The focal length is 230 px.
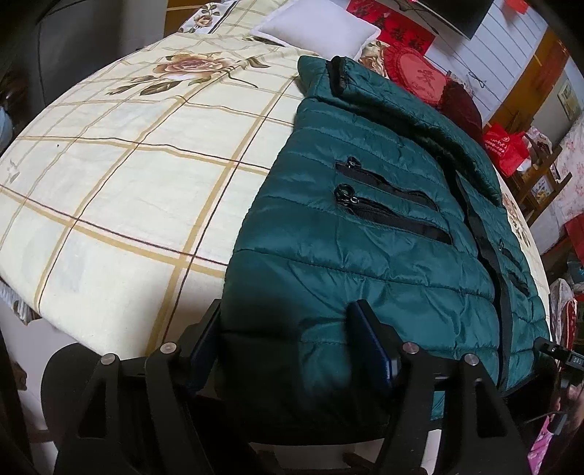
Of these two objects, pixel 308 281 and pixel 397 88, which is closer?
pixel 308 281

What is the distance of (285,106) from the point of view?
26.3 cm

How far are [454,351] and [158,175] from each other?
0.25m

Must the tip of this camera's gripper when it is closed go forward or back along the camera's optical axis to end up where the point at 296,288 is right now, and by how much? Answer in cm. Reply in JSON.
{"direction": "back", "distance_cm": 2.6}

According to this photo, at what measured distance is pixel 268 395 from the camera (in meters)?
0.08

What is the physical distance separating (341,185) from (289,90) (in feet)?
0.83

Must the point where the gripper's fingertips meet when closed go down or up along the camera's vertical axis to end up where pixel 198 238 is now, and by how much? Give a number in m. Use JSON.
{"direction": "up", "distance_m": 0.039}

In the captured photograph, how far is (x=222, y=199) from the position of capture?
158mm

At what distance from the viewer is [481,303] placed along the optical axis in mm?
122

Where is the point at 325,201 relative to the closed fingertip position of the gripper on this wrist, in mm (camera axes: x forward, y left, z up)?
(14, -22, 63)

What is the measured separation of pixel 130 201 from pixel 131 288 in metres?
0.07

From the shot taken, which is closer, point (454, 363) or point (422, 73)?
point (454, 363)

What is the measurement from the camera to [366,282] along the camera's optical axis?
0.12 metres

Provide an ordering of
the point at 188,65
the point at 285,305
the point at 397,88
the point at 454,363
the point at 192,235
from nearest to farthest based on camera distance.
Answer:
the point at 454,363 → the point at 285,305 → the point at 192,235 → the point at 397,88 → the point at 188,65

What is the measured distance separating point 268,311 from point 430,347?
9.6 cm

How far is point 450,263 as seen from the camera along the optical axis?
0.13 metres

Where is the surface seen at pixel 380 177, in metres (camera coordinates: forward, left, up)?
(0.183, -0.078, 0.060)

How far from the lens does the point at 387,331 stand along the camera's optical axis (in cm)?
8.2

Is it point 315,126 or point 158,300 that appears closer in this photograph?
point 158,300

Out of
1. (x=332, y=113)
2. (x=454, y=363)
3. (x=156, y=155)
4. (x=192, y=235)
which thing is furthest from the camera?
(x=332, y=113)

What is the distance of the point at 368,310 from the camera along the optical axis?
9.6 centimetres

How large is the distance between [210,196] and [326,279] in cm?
10.5

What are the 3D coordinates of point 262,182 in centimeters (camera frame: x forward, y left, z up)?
(17.8, 2.4, 5.2)

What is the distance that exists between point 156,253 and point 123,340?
0.194 ft

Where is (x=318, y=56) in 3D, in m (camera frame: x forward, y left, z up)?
(0.557, -0.088, 0.638)

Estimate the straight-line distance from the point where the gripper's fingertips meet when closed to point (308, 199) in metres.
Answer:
0.07

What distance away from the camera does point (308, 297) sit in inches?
4.08
